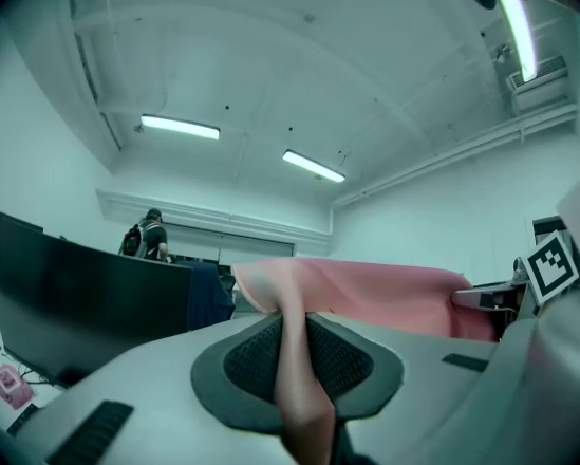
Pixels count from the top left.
1. Compute the depth of the spot at pixel 148,278 in camera coordinates. In metres, please. Just the number.
0.23
2. Now determine: the spot at pixel 381,138 or the spot at pixel 220,234, which is farther from the camera?
spot at pixel 220,234
3. How far does the camera sit from the spot at pixel 229,180? In metres, please. Just the number.
3.34
4. Tell me the distance from the viewpoint to the spot at pixel 166,135. In metres, please. Just the number.
2.41
